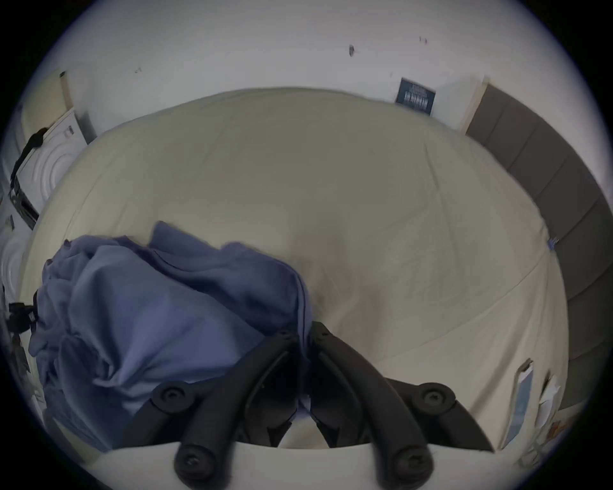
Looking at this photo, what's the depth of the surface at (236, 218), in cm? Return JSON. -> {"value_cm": 16.6}
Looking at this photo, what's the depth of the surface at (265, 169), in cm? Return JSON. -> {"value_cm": 20.5}
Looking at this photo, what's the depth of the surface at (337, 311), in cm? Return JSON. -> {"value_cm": 13.0}
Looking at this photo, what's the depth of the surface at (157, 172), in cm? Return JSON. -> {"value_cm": 20.3}
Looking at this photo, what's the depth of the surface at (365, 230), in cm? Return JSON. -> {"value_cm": 16.8}
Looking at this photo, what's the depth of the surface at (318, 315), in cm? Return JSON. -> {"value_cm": 12.8}
